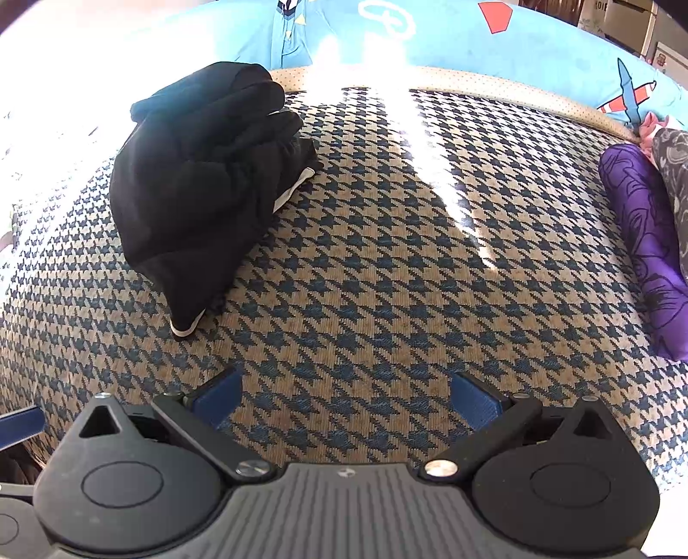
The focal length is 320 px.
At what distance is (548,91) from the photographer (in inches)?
13.80

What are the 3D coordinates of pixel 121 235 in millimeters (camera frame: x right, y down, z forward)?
(-183, -52, 211)

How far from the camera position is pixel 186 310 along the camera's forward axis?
0.648ft

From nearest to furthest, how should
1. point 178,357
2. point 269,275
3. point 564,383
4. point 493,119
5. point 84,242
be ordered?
point 564,383 → point 178,357 → point 269,275 → point 84,242 → point 493,119

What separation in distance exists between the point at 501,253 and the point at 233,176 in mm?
220

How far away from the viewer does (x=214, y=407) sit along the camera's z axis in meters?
0.102

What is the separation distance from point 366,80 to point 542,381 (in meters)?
0.425

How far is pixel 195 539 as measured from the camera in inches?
1.42

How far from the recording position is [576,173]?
0.289 metres

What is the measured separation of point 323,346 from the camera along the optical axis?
0.680ft

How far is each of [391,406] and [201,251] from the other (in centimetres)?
16.4

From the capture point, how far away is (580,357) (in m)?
0.186

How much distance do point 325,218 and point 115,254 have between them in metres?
0.219

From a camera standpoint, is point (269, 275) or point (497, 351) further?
point (269, 275)

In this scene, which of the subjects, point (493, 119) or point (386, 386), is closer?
point (386, 386)

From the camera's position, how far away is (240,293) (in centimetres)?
23.0

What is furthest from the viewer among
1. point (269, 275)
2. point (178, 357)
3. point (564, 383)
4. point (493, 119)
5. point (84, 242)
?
point (493, 119)

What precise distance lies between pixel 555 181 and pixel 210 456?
381 millimetres

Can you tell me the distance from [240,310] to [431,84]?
39.9 centimetres

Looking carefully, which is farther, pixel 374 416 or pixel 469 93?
pixel 469 93

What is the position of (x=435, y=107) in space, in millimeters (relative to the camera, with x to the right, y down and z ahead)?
(116, -248, 350)

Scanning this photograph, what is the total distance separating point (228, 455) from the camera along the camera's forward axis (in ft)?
0.201

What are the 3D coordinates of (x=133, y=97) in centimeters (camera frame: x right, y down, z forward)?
(-35.7, -34.0, 37.2)
